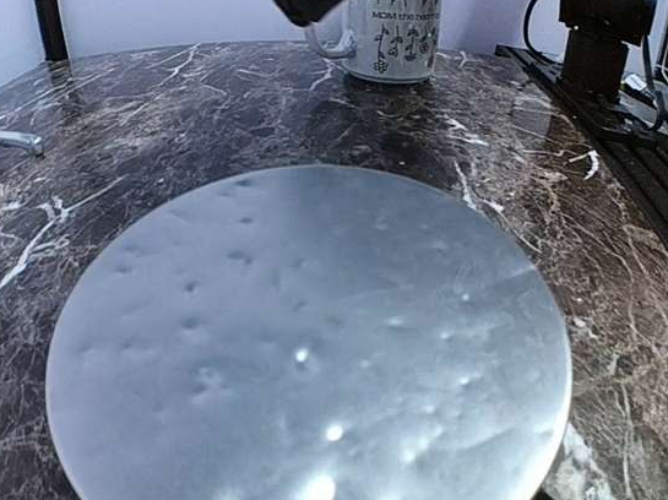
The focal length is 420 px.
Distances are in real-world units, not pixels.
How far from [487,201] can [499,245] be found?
0.481ft

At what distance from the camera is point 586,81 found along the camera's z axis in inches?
12.74

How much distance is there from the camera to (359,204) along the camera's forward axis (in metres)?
0.081

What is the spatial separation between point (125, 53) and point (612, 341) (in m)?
0.618

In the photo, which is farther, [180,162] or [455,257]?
[180,162]

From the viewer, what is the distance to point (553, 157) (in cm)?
25.2

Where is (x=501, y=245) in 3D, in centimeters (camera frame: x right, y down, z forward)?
(3.0, -0.1, 7.2)

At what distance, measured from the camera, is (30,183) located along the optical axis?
0.223 m

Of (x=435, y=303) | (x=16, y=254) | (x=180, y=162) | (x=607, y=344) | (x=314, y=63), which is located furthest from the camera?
(x=314, y=63)

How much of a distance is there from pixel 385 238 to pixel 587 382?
10.6cm

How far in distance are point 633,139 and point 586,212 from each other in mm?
144

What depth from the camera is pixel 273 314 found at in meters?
0.061

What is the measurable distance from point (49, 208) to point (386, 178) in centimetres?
20.5

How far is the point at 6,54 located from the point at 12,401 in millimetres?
648

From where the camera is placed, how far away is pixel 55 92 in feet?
1.246

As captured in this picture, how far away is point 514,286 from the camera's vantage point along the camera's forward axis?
0.065 meters

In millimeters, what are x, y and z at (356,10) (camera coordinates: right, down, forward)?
(21, -200, 314)

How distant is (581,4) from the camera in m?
0.273

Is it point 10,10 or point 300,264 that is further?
point 10,10

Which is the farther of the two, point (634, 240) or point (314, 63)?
point (314, 63)

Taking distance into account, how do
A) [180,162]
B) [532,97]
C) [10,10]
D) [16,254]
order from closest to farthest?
1. [16,254]
2. [180,162]
3. [532,97]
4. [10,10]

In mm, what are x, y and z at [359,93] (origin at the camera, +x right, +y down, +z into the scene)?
(22, -127, 327)

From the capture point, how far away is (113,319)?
2.34 inches
